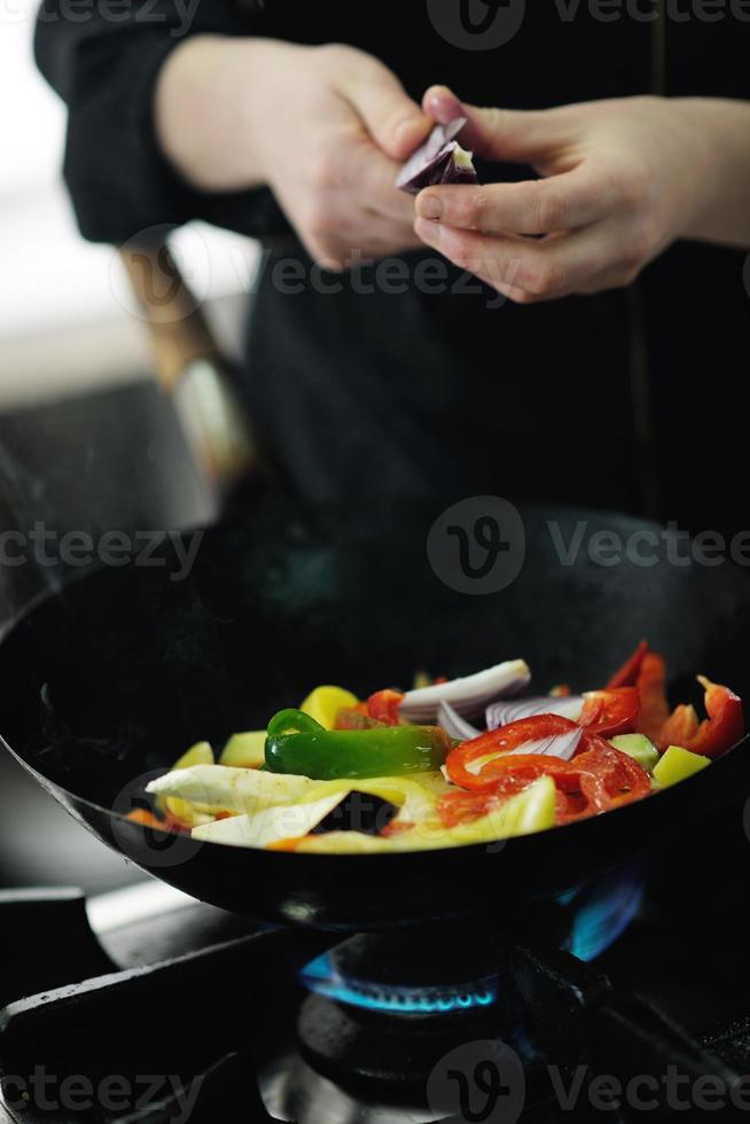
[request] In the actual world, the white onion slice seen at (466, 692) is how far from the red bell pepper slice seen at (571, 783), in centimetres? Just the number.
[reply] 9.2
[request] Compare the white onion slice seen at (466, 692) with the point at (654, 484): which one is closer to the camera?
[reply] white onion slice seen at (466, 692)
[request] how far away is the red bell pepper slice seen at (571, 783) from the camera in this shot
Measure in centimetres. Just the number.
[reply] 63.7
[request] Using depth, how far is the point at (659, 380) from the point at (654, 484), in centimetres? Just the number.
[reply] 6.2
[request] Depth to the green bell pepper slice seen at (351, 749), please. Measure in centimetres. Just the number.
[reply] 66.1
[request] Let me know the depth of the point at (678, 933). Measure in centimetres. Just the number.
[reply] 70.6
